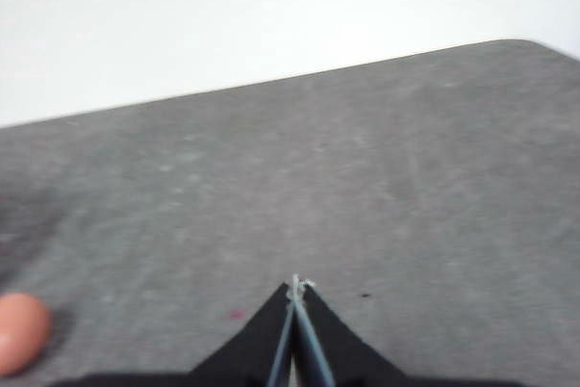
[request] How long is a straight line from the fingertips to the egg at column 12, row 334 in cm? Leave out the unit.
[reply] 23.0
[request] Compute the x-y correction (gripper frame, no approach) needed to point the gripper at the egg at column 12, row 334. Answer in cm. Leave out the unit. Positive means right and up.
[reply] -17.7, -9.8
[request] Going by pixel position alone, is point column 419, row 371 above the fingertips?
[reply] no
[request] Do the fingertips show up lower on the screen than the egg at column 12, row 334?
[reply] no
